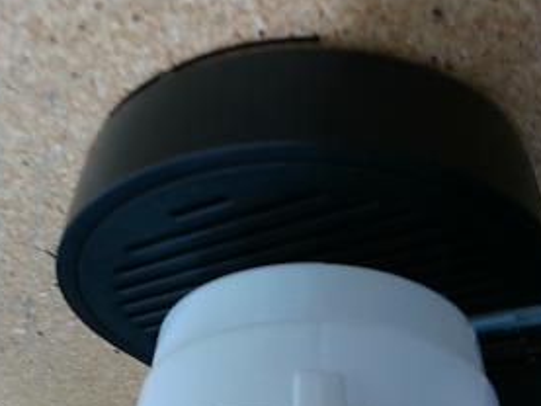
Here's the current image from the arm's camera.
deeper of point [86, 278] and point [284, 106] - point [86, 278]
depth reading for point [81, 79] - 13.3 centimeters
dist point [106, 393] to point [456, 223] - 22.3 centimeters
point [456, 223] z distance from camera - 11.9 centimeters
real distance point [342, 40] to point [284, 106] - 2.3 centimeters
